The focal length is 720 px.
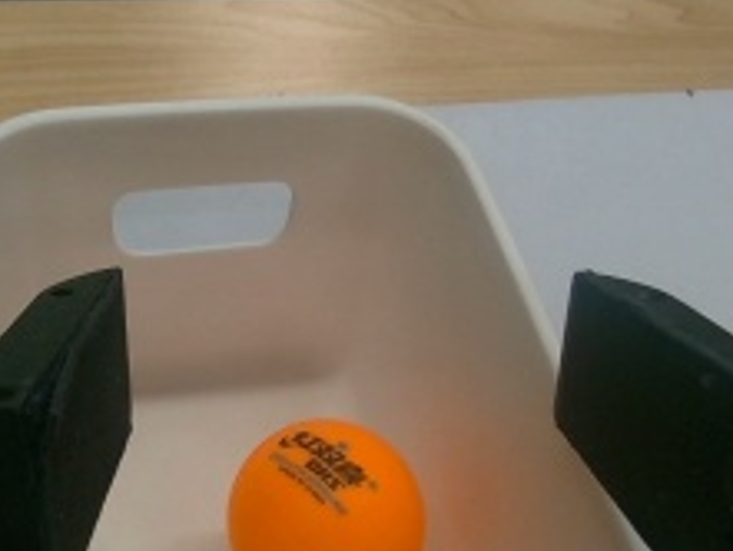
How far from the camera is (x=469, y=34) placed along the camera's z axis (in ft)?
1.24

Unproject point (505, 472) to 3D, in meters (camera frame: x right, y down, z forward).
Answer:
(0.027, 0.039, 0.143)

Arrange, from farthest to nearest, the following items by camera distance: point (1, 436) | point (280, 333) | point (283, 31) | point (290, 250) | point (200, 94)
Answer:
point (283, 31) → point (200, 94) → point (280, 333) → point (290, 250) → point (1, 436)

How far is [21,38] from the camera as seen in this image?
0.31 metres

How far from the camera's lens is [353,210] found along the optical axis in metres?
0.17

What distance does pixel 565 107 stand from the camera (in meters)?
0.33

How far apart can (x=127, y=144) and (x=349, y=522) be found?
87 mm

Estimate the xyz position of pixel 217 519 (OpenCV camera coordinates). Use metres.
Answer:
(-0.040, 0.066, 0.187)

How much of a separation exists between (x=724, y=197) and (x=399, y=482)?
0.735ft

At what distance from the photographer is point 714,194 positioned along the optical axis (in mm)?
312

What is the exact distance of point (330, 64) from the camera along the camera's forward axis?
0.34 m

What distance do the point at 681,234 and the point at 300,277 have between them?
175 millimetres

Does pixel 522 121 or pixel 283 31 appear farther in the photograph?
pixel 283 31

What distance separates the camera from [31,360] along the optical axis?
0.237 ft

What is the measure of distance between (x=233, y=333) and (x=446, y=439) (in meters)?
0.07

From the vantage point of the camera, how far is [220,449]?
198mm

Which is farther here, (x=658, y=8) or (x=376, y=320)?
(x=658, y=8)

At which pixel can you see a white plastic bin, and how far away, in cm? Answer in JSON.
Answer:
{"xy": [233, 137], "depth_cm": 14.8}
